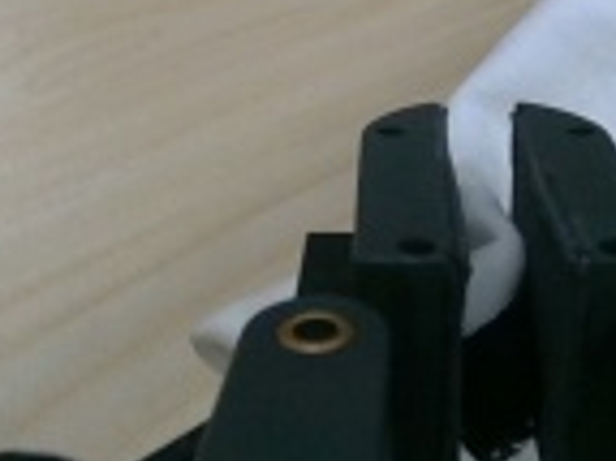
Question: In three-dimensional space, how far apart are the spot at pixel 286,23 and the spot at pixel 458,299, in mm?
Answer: 176 mm

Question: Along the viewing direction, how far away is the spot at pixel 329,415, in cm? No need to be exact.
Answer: 6 cm

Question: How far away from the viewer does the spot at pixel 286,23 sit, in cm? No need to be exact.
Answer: 24 cm

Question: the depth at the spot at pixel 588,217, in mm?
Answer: 81 mm

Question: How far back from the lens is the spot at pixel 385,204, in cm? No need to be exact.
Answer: 9 cm

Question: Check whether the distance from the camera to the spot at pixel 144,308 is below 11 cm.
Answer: nope

